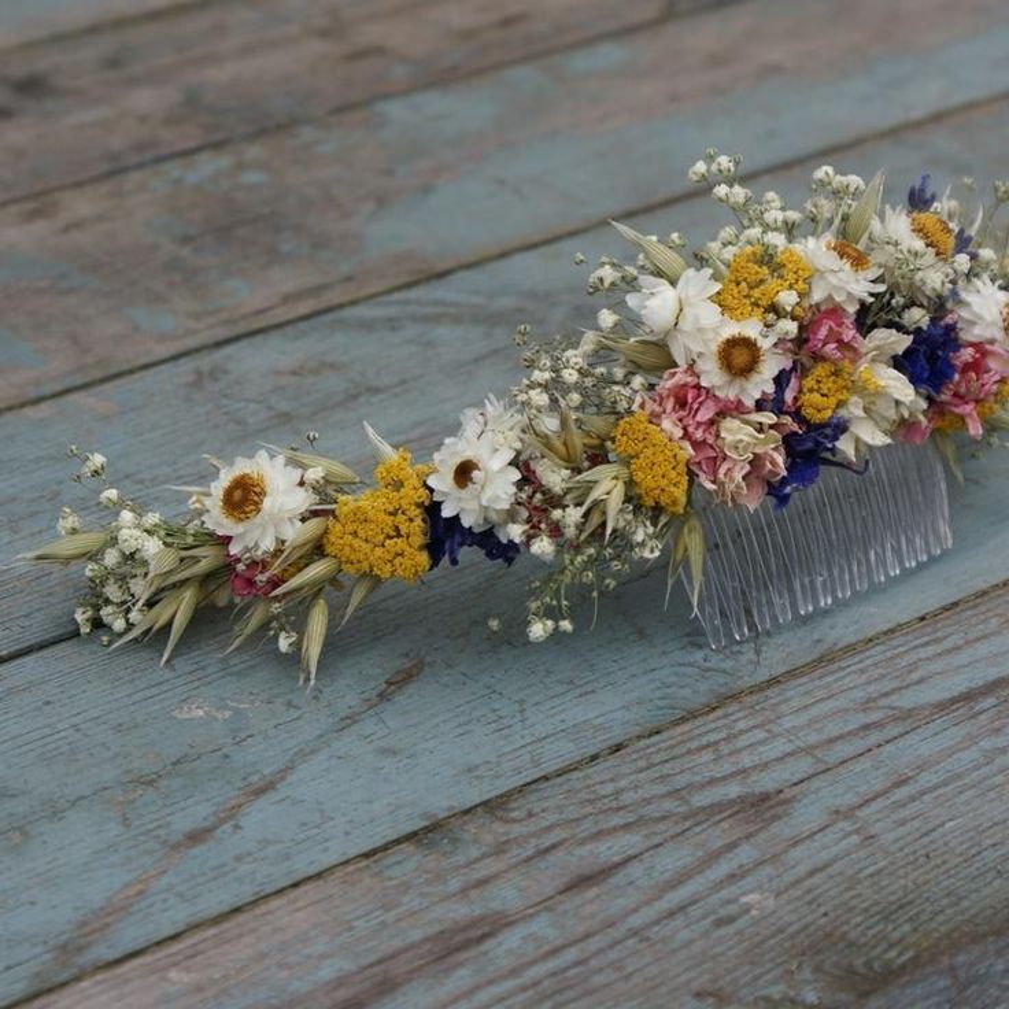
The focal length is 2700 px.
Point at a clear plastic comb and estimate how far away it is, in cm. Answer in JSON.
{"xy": [820, 543], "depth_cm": 64.8}
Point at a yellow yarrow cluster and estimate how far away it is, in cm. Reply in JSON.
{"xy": [384, 524], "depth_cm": 60.9}
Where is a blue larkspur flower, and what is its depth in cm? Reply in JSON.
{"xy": [462, 538], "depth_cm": 61.2}
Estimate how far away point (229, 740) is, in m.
0.607
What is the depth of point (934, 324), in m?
0.625
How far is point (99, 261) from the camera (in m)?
0.805
